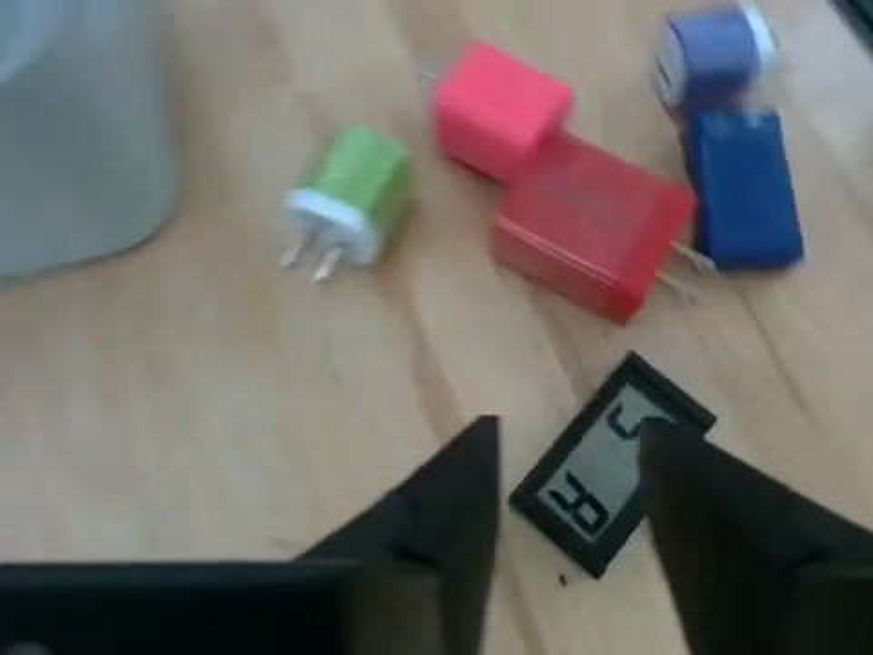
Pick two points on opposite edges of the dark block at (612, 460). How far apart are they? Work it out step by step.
Real size ≈ 6.5 cm
Endpoints: (551, 541), (672, 384)
Apparent size = √((672 - 551)² + (541 - 384)²) = 198 px
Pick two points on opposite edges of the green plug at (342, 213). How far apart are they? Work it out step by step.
Real size ≈ 5.3 cm
Endpoints: (318, 262), (382, 133)
Apparent size = √((382 - 318)² + (262 - 133)²) = 144 px
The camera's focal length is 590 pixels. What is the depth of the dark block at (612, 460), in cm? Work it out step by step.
Depth = focal length · real size / apparent size = 590 · 6.5 / 198 = 19.4 cm
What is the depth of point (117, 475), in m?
0.189
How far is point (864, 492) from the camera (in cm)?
20.5
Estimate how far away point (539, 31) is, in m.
0.263
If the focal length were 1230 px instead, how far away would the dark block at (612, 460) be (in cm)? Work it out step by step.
Depth = focal length · real size / apparent size = 1230 · 6.5 / 198 = 40.4 cm
